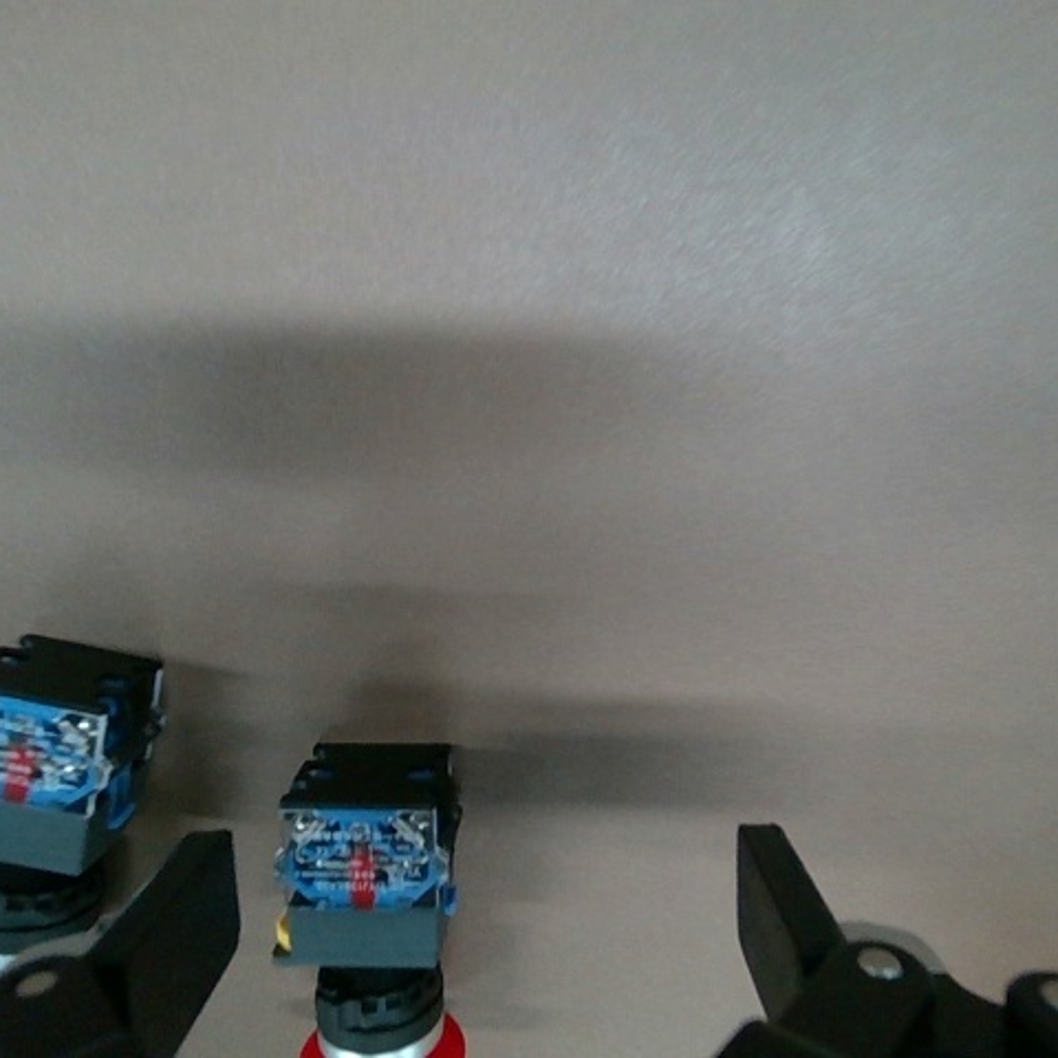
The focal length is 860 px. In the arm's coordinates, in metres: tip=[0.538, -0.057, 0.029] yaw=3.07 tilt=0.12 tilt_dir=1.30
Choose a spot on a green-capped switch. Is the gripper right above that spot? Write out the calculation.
Green-capped switch: at (29, 774)
Spot straight below the gripper: (498, 752)
Error right in the image ≈ -0.094 m
Error up in the image ≈ 0.009 m, ignoring height (the point only appears below the landing spot because of the viewpoint)
Image right, in the arm's axes = (cos(yaw), sin(yaw)) = (cos(3.07), sin(3.07)) = (-0.997, 0.072)
Image up, in the arm's axes = (-sin(yaw), cos(yaw)) = (-0.072, -0.997)
Move = error right × image right + error up × image up = -0.094 × (-0.997, 0.072) + 0.009 × (-0.072, -0.997) = (0.093, -0.016) m
Target = tip + move = (0.538, -0.057) + (0.093, -0.016) = (0.631, -0.073) m
Length of the move = √(0.093² + (-0.016)²) = 0.094 m
Lined up (within 0.02 m)? 0.094 ≥ 0.02, so no
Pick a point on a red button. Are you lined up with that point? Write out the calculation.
Red button: at (366, 856)
Spot straight below the gripper: (498, 752)
Error right in the image ≈ -0.025 m
Error up in the image ≈ -0.010 m
Image right, in the arm's axes = (cos(yaw), sin(yaw)) = (cos(3.07), sin(3.07)) = (-0.997, 0.072)
Image up, in the arm's axes = (-sin(yaw), cos(yaw)) = (-0.072, -0.997)
Move = error right × image right + error up × image up = -0.025 × (-0.997, 0.072) + (-0.010) × (-0.072, -0.997) = (0.026, 0.008) m
Target = tip + move = (0.538, -0.057) + (0.026, 0.008) = (0.564, -0.049) m
Length of the move = √(0.026² + 0.008²) = 0.027 m
Lined up (within 0.02 m)? 0.027 ≥ 0.02, so no
